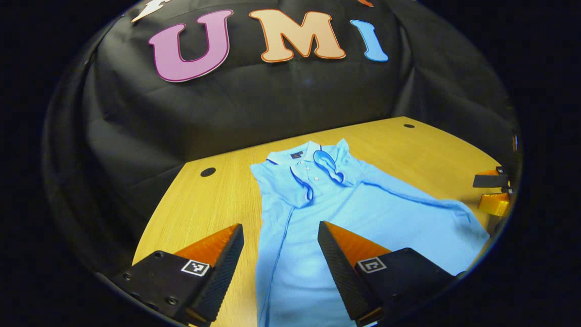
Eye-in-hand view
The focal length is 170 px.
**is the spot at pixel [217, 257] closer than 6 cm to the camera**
No

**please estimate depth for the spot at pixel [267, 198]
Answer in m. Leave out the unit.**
0.315

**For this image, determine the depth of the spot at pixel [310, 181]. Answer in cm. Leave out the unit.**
34.5

